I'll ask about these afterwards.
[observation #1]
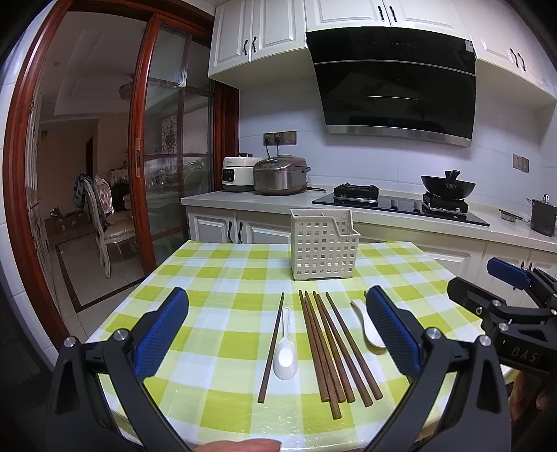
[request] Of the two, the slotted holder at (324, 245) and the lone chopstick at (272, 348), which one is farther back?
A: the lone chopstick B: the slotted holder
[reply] B: the slotted holder
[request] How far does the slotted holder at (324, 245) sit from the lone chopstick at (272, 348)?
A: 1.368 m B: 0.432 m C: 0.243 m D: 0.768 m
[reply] C: 0.243 m
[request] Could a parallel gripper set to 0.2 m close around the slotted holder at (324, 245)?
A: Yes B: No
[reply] A: Yes
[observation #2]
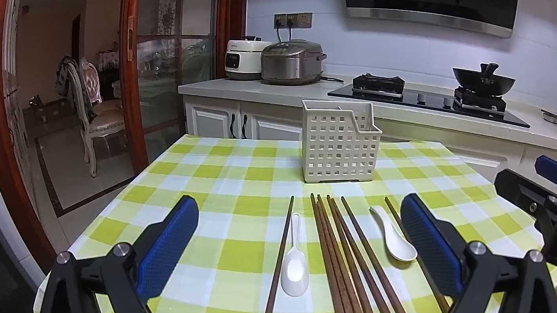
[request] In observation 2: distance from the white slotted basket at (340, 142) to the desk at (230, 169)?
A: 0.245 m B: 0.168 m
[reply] A: 0.245 m
